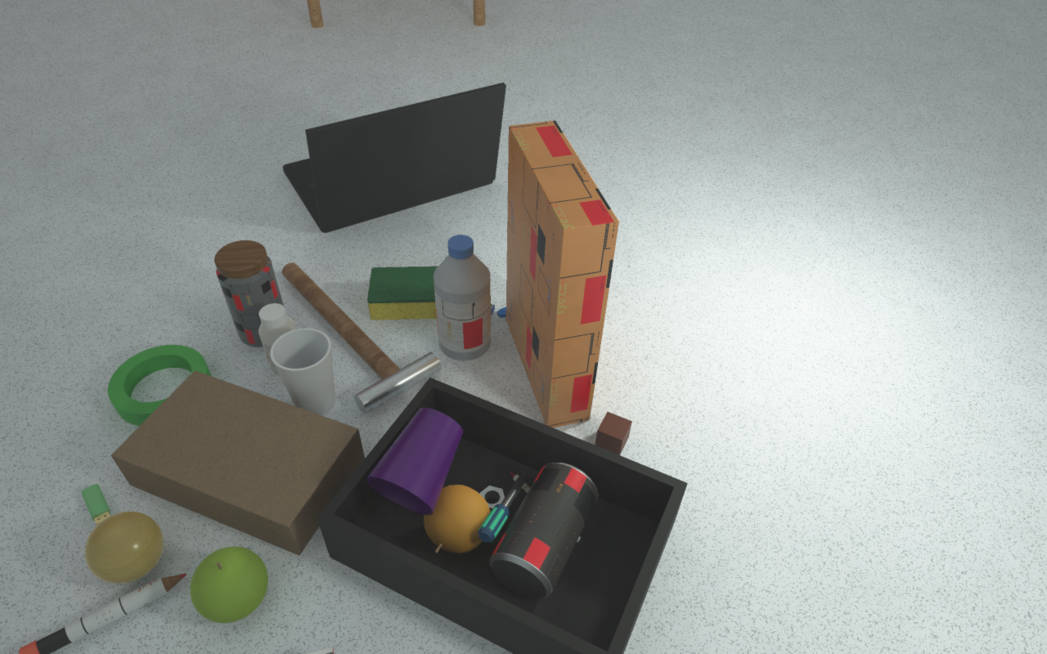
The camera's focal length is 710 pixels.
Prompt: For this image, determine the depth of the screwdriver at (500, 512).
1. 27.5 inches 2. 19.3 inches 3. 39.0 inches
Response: 1

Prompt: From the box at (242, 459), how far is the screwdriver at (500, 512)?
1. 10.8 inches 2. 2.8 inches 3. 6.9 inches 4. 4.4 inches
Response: 1

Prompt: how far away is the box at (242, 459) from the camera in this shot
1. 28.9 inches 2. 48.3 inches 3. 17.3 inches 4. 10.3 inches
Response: 1

